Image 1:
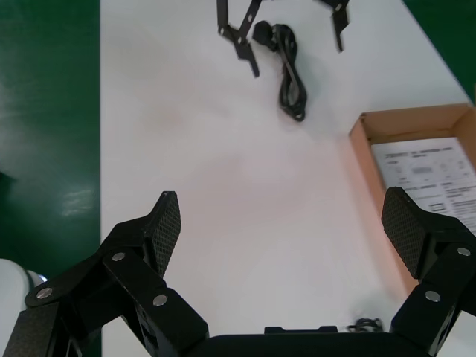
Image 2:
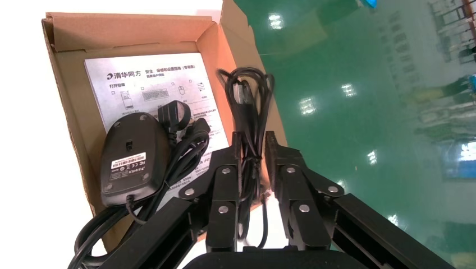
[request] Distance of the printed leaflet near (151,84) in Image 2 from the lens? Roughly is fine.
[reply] 269 millimeters.
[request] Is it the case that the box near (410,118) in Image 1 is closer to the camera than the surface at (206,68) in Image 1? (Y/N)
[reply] Y.
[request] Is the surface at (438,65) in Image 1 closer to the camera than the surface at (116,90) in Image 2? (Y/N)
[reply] N.
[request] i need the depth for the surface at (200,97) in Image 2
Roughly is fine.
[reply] 307 millimeters.
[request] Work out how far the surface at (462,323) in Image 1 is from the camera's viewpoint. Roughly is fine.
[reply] 344 millimeters.
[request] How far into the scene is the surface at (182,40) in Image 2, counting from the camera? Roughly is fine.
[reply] 296 millimeters.
